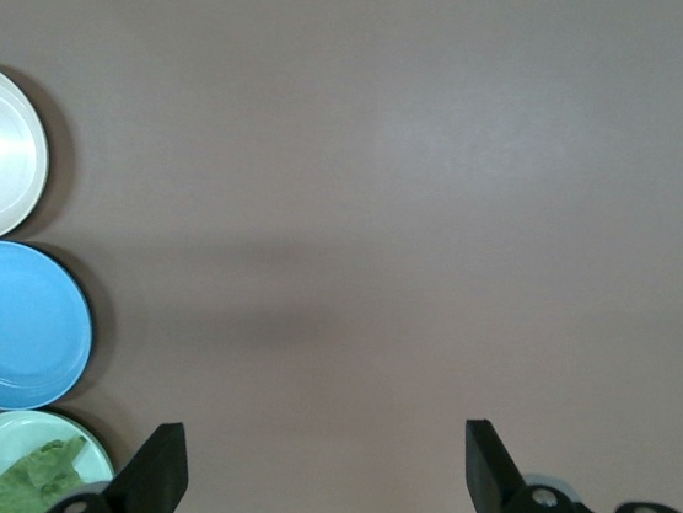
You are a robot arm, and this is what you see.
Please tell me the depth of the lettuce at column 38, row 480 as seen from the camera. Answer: 57.5 cm
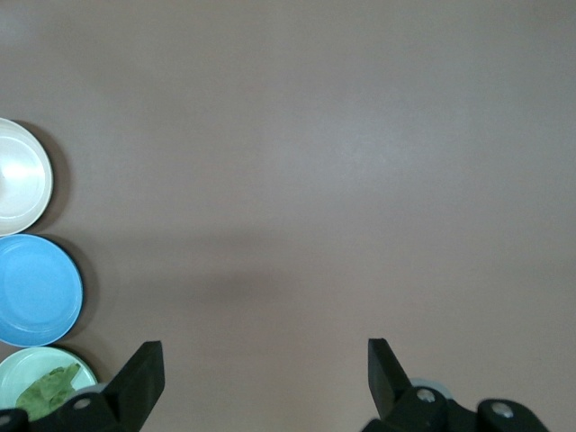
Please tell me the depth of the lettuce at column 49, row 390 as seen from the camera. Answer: 60.4 cm
